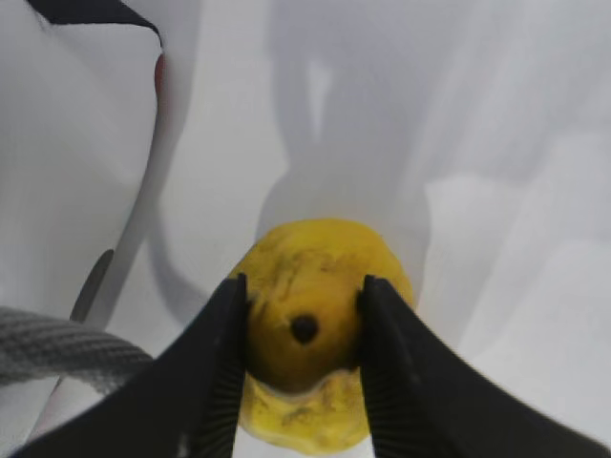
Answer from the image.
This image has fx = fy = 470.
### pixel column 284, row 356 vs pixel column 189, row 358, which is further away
Pixel column 284, row 356

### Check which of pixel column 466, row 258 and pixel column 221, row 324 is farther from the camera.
Pixel column 466, row 258

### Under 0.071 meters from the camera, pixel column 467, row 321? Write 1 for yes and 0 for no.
0

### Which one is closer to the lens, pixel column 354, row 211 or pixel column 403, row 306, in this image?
Pixel column 403, row 306

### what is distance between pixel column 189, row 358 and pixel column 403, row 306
0.045 meters

